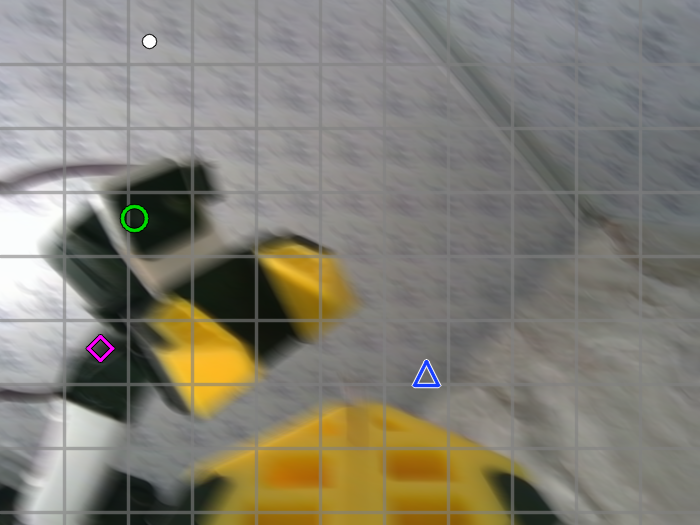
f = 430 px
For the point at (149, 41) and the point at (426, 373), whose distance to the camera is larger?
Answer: The point at (426, 373).
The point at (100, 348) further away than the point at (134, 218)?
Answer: yes
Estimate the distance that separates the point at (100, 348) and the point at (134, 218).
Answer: ~152 millimetres
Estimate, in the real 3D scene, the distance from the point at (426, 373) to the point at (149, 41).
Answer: Somewhere around 760 millimetres.
